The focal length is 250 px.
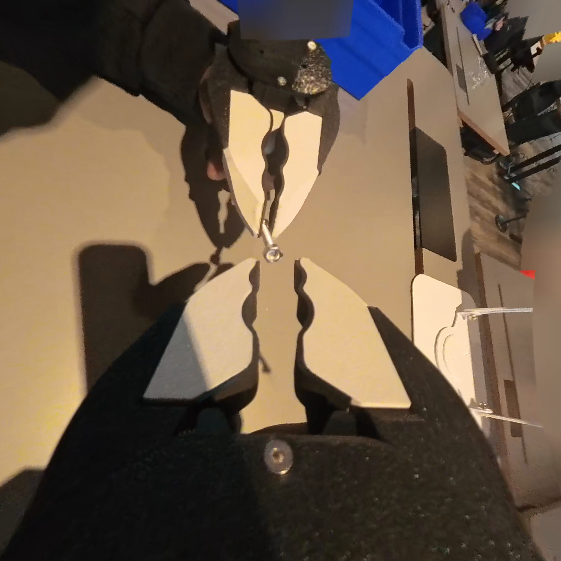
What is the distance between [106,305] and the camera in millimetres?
196

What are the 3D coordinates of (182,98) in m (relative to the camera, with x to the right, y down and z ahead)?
(-0.090, -0.168, 0.231)

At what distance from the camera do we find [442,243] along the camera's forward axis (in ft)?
1.462

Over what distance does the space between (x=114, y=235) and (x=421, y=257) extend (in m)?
0.415

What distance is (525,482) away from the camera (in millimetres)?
1213

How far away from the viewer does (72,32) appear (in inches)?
7.88

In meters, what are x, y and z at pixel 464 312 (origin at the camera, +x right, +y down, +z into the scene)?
(0.288, 0.049, 0.401)

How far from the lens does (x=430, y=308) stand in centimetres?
38.5

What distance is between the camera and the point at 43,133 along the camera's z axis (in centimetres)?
20.0

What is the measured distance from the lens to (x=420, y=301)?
37.6 centimetres

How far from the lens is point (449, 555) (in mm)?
39

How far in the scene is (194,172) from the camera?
0.254m

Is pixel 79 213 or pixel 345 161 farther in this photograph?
pixel 345 161

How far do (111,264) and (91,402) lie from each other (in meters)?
0.175

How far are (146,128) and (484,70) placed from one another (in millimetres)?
3340

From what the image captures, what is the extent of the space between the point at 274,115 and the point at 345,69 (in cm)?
28.3

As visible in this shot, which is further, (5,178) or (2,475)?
(5,178)

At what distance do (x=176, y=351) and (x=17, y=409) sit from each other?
6.91 inches

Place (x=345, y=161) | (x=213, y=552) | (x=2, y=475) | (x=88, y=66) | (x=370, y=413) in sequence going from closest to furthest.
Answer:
1. (x=213, y=552)
2. (x=370, y=413)
3. (x=2, y=475)
4. (x=88, y=66)
5. (x=345, y=161)

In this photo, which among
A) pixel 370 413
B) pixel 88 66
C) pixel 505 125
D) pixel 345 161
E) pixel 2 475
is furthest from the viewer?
pixel 505 125

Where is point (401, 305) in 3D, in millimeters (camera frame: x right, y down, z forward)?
(169, 34, 360)

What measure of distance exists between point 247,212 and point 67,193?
0.513ft

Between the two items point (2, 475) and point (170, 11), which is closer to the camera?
point (2, 475)
